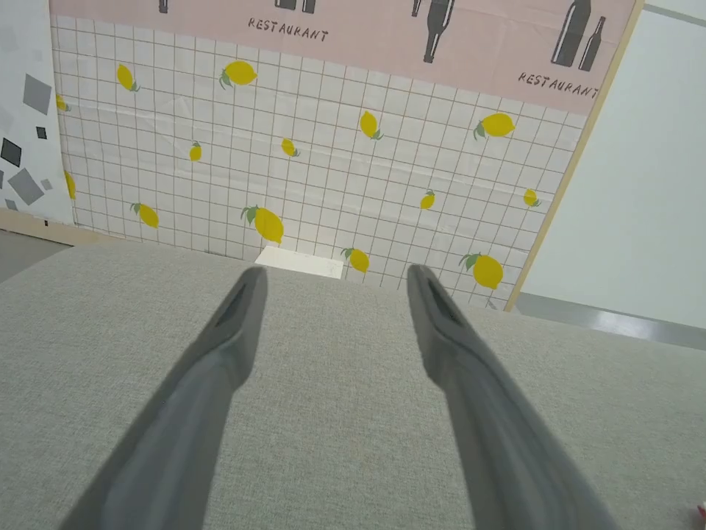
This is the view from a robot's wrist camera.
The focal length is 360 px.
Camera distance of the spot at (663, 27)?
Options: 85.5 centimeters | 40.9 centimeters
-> 85.5 centimeters
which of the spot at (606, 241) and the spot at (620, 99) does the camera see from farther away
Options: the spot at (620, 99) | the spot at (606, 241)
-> the spot at (606, 241)
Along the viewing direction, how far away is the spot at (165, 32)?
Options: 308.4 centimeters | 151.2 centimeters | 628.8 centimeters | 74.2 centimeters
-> 74.2 centimeters
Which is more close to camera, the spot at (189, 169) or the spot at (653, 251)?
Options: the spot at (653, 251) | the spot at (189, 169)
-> the spot at (189, 169)
